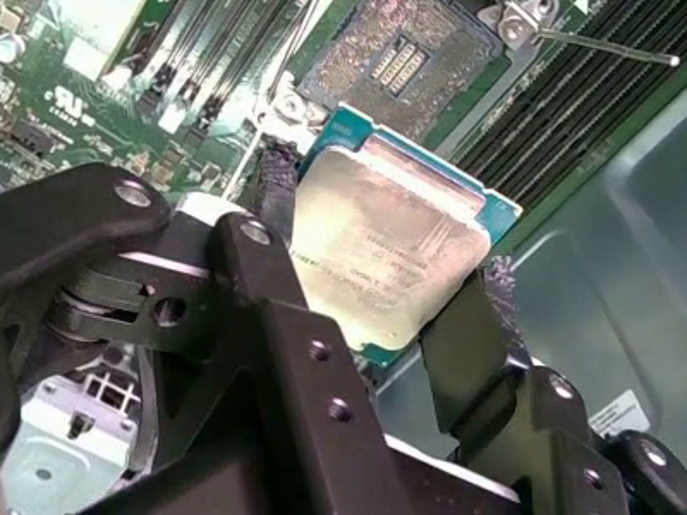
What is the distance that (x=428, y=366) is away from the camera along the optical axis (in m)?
0.151

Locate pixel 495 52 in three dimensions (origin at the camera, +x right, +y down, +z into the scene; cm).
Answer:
(5.5, -7.4, 25.1)

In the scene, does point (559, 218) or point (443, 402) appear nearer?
point (443, 402)

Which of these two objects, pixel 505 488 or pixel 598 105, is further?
pixel 598 105

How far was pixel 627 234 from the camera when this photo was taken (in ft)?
0.810

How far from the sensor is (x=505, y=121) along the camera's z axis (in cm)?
26.4

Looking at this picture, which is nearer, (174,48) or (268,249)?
(268,249)

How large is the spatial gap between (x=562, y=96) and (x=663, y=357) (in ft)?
0.354

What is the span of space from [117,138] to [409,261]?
0.554ft

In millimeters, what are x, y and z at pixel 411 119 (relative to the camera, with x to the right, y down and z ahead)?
(26, -53, 264)

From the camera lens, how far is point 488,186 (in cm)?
27.9

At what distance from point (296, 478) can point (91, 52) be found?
0.747ft

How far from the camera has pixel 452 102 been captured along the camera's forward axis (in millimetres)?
261

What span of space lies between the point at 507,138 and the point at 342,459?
21.8 cm

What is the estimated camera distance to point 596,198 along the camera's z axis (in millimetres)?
273

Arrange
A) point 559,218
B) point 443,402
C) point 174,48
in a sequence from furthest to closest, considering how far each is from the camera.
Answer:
point 559,218, point 174,48, point 443,402

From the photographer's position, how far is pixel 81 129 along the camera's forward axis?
0.883ft

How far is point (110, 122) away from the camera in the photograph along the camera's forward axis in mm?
268

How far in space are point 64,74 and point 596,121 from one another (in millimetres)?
203

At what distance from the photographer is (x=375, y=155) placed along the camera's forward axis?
0.138m

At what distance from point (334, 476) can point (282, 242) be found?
5.3 centimetres

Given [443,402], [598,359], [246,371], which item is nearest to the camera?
[246,371]

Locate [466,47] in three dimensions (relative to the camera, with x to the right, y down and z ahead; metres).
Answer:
(0.044, -0.075, 0.251)
